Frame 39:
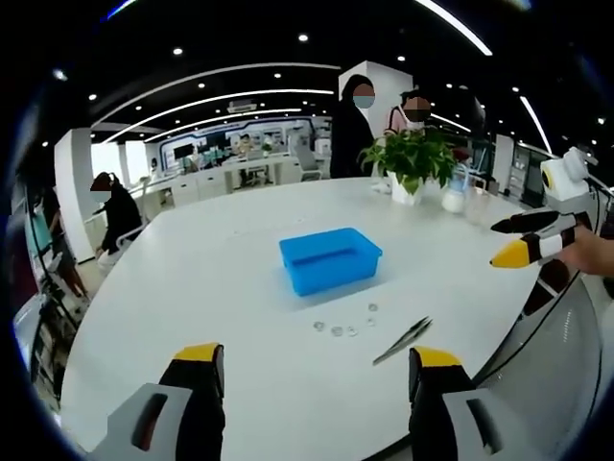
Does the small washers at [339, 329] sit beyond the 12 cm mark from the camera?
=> Yep.
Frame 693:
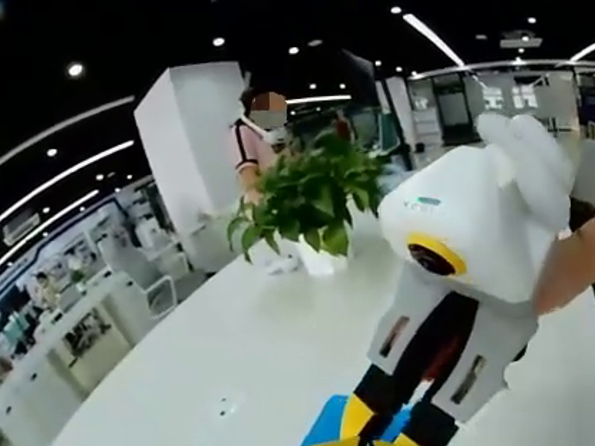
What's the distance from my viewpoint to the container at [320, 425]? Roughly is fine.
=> Approx. 29 cm.
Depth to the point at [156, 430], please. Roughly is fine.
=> Approx. 44 cm.
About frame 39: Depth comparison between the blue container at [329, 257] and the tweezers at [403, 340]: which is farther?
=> The blue container.
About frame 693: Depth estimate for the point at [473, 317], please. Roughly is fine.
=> Approx. 13 cm.
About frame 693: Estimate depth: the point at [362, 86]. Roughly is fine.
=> Approx. 186 cm.
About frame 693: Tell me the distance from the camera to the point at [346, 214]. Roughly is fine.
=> Approx. 69 cm.
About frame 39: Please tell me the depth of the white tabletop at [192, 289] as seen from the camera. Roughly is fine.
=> Approx. 35 cm.
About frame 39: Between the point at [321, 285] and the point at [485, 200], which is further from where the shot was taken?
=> The point at [485, 200].
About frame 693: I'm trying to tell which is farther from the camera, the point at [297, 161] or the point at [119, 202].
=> The point at [119, 202].
